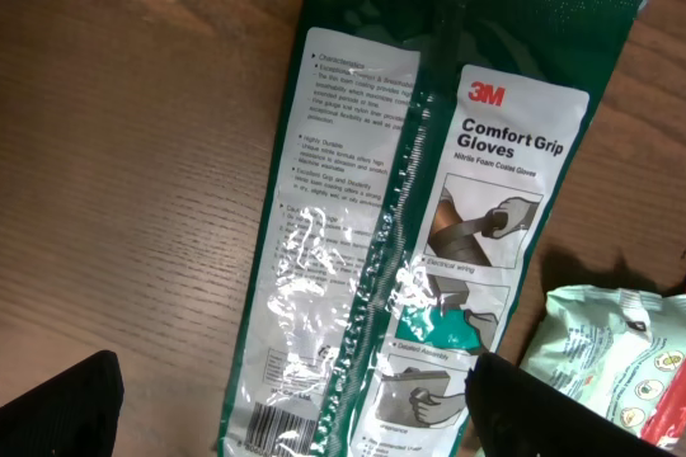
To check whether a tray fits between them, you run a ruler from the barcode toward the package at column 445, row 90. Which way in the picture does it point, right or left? right
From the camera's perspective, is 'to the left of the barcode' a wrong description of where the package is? yes
